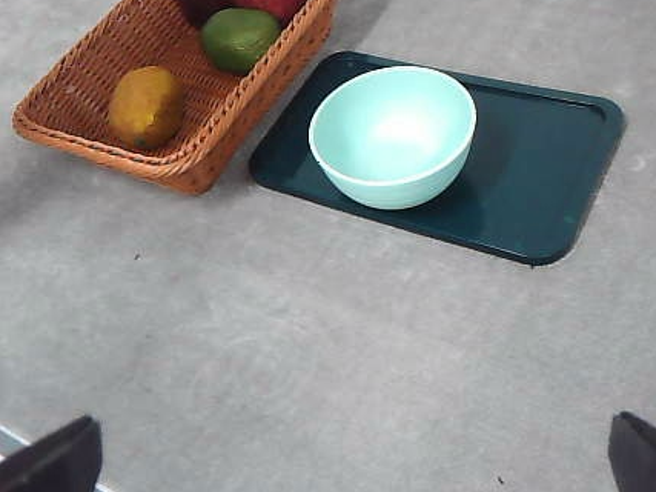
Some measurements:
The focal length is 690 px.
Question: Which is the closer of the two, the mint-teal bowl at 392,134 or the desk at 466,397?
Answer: The desk.

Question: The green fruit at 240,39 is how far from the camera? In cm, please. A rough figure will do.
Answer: 60 centimeters.

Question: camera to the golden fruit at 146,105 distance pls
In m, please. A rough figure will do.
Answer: 0.57 meters.

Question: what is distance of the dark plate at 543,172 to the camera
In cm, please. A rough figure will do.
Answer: 51 centimeters.

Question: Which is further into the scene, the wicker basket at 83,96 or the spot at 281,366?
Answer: The wicker basket at 83,96.

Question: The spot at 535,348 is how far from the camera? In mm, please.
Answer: 431 millimeters.

